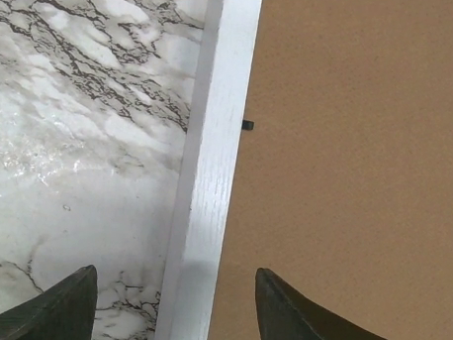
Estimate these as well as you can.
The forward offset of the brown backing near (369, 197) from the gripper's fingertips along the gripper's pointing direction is 5.9 cm.
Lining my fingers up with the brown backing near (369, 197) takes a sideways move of 9.8 cm right.
